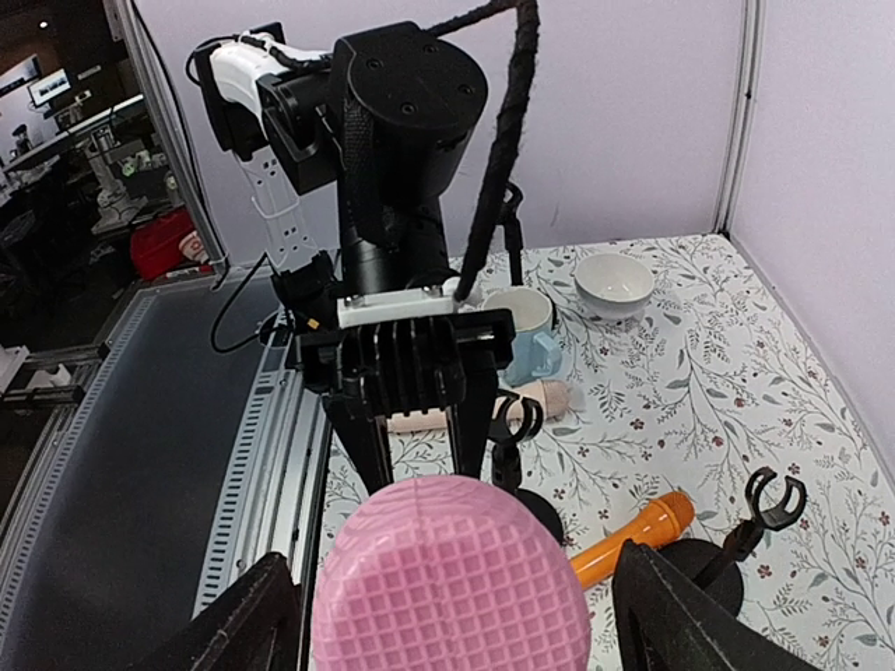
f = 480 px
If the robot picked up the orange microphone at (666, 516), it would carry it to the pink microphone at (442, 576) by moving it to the left in the frame.
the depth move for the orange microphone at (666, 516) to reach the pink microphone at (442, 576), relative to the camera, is closer
